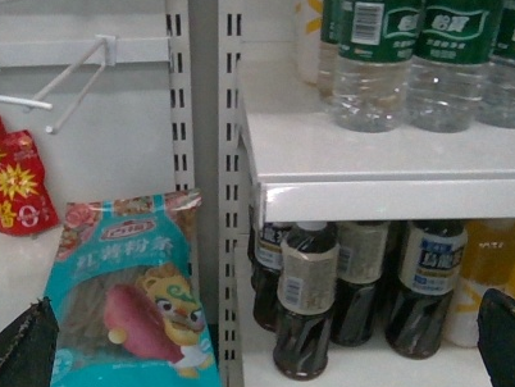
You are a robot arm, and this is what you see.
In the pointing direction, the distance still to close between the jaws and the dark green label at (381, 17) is 349 millimetres.
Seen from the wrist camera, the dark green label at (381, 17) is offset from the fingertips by 124 millimetres to the right.
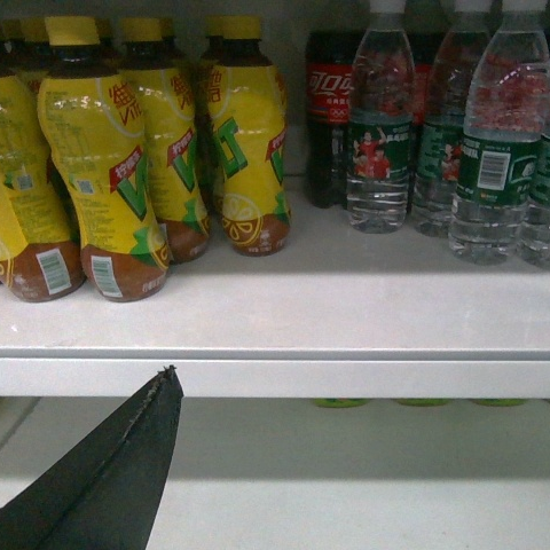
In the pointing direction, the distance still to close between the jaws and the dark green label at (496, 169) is 306 millimetres.
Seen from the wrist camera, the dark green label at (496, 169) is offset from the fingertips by 139 millimetres to the right.
